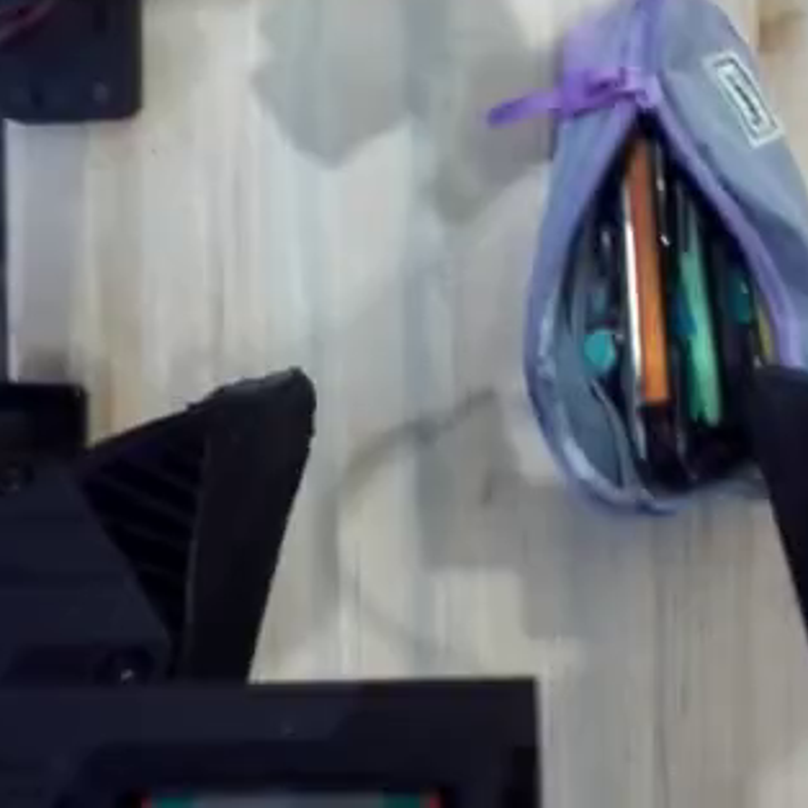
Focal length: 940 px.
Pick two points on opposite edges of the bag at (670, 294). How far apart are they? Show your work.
True size: about 20.2 cm
Opposite edges: (562, 48), (751, 479)
Size in the image = sqrt((751 - 562)^2 + (479 - 48)^2) = 471 px
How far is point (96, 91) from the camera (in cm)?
44.3
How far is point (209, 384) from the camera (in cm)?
44.9
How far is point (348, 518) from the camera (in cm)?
44.1
